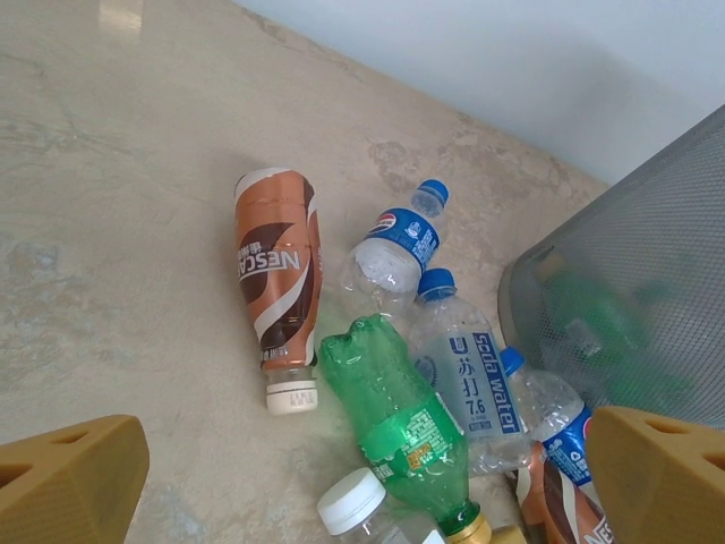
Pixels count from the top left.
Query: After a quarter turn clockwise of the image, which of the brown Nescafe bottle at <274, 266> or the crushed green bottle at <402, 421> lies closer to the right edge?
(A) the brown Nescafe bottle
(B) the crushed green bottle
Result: (A) the brown Nescafe bottle
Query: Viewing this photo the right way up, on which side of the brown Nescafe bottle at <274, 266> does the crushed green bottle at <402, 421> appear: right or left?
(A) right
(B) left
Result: (A) right
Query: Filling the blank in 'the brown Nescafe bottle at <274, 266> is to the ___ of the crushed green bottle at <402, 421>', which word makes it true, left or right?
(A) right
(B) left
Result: (B) left
